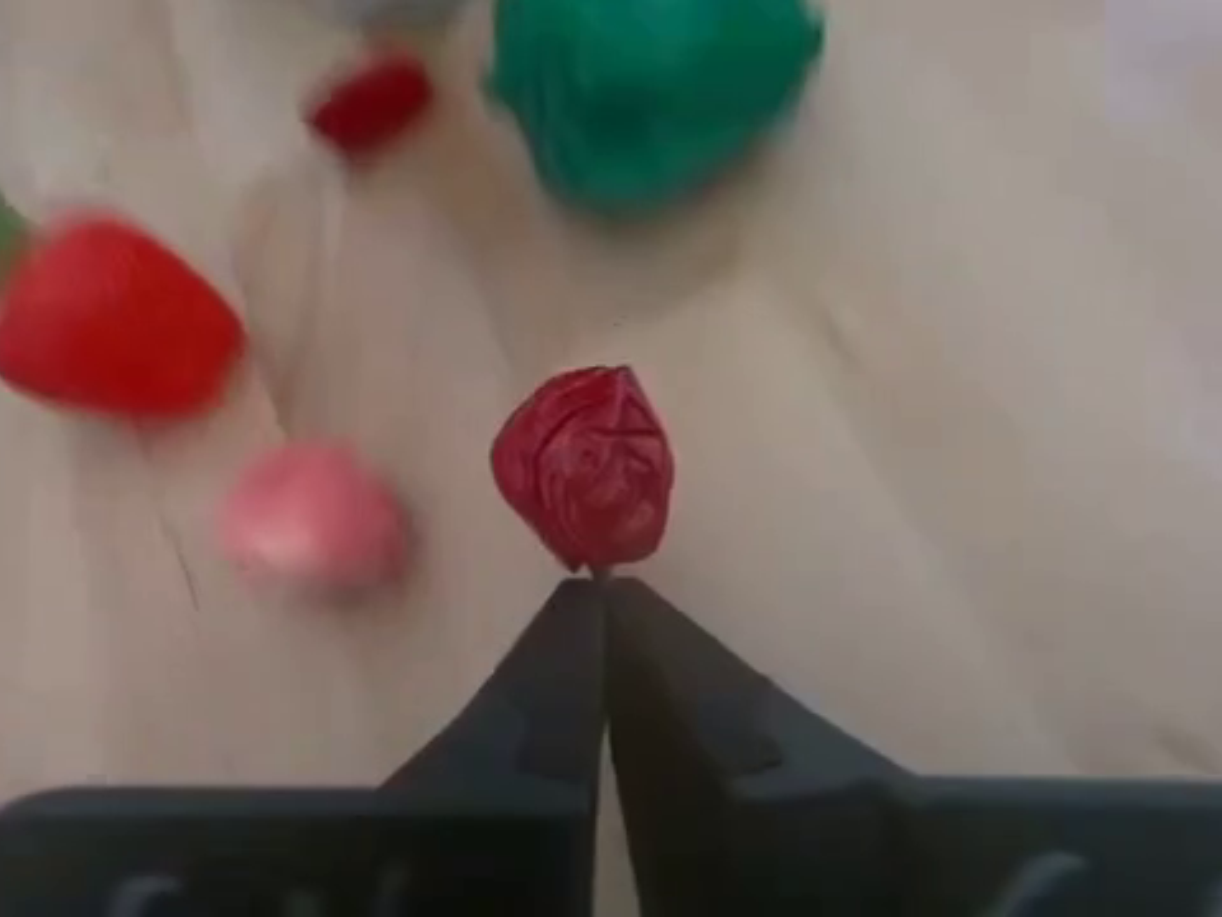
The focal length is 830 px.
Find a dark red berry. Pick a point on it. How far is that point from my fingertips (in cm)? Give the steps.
Where the fingertips would meet: pixel (609, 605), depth ≈ 10.9 cm
Dark red berry: pixel (586, 464), depth ≈ 9.6 cm
Ahead = object depth - fingertip depth = 9.6 - 10.9 = -1.3 cm
Right of the fingertips ≈ -0.4 cm
Down from the fingertips ≈ -1.8 cm
Straight-line distance = sqrt(ahead^2 + right^2 + down^2) = sqrt((-1.3)^2 + (-0.4)^2 + (-1.8)^2) = 2.3 cm
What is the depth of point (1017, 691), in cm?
11.5
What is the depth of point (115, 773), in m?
0.144
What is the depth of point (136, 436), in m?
0.170
